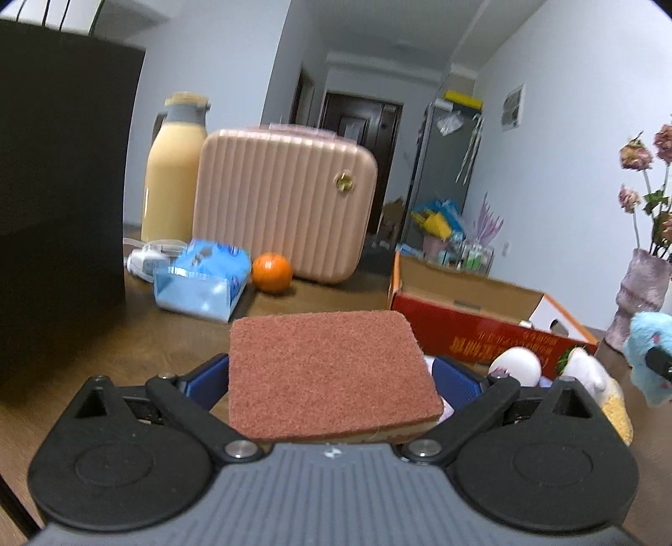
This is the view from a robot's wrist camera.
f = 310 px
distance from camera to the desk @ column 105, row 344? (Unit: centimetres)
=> 26.3 centimetres
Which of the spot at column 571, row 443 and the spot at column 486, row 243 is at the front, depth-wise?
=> the spot at column 571, row 443
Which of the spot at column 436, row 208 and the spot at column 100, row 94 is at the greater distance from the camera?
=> the spot at column 436, row 208
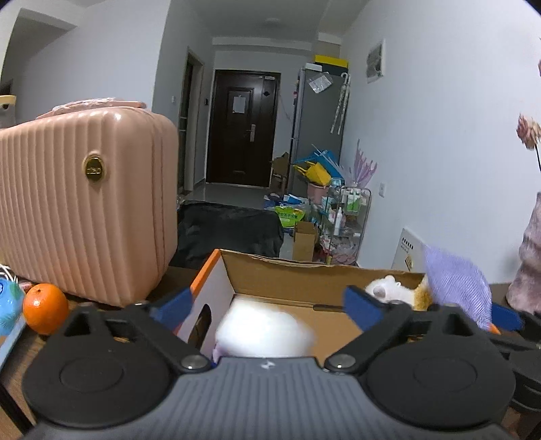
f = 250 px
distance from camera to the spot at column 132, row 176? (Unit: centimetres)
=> 21.1 centimetres
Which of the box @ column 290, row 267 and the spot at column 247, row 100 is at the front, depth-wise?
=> the box @ column 290, row 267
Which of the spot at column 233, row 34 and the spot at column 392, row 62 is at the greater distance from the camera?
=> the spot at column 233, row 34
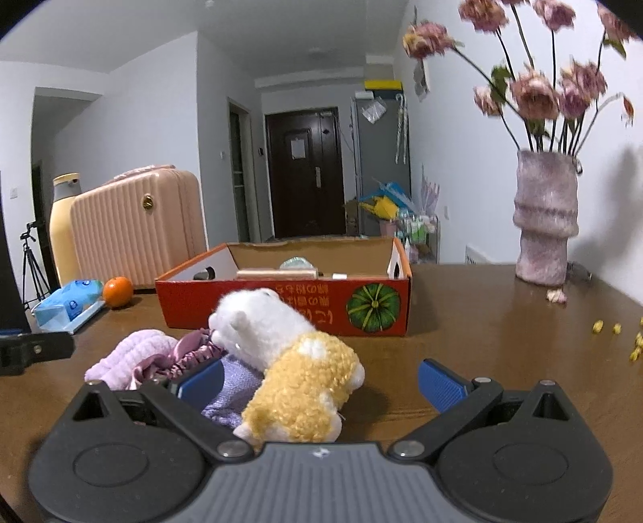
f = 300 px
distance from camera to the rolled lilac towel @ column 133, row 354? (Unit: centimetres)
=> 23.2 centimetres
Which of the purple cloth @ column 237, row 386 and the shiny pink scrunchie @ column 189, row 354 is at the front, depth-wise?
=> the purple cloth
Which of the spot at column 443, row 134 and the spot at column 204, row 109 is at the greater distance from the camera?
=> the spot at column 204, row 109
